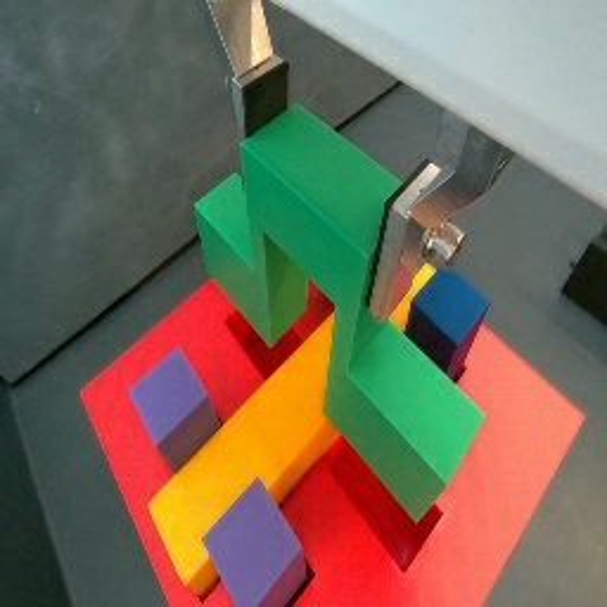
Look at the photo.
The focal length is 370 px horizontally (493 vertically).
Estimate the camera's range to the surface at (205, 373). 249 mm
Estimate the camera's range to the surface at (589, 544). 237 mm
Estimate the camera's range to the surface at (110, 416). 239 mm
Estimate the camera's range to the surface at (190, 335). 265 mm
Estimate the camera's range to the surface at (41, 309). 320 mm
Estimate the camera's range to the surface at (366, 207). 129 mm
